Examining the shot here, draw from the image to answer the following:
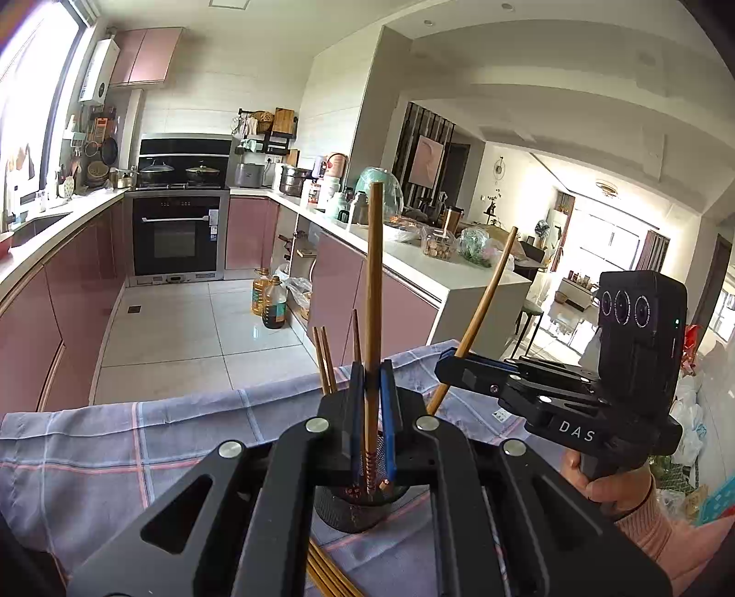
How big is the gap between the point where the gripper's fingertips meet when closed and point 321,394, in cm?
30.9

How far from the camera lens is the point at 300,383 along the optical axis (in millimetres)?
413

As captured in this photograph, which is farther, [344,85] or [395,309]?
[344,85]

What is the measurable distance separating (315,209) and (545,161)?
16.833 feet

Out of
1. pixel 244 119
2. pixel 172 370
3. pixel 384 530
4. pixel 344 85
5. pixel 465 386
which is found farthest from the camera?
pixel 244 119

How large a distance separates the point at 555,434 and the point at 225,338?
5.891ft

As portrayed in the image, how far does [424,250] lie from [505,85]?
2.005m

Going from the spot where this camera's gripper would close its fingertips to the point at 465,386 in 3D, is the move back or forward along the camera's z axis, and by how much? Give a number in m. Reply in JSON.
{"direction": "forward", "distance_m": 0.028}

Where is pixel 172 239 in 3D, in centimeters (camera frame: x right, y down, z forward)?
(-157.4, -46.3, 181.9)

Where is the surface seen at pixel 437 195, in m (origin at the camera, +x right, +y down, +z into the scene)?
(1.029, -1.535, 4.015)

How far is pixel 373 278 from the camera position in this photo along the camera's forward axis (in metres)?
0.122

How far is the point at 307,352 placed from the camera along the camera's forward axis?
66.22 inches

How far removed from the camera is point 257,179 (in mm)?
2157

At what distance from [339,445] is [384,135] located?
6.663 ft

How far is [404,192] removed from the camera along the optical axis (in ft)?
12.027

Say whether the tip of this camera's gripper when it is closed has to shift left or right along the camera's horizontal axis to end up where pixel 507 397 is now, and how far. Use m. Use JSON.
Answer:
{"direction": "right", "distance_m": 0.077}

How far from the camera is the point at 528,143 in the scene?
11.195 feet

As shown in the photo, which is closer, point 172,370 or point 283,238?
point 172,370

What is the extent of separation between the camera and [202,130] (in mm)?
1947

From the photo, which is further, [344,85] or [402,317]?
[344,85]

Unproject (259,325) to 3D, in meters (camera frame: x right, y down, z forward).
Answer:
(-0.746, 0.194, 1.809)

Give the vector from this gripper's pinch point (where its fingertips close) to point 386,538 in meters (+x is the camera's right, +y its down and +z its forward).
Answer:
(0.018, 0.229, 0.093)

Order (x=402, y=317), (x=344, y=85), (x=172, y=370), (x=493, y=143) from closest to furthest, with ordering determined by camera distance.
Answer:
(x=402, y=317)
(x=172, y=370)
(x=344, y=85)
(x=493, y=143)

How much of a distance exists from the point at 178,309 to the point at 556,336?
467.7cm

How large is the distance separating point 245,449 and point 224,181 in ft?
8.658

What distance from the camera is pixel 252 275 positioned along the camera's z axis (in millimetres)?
2385

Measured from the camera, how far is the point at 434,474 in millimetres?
65
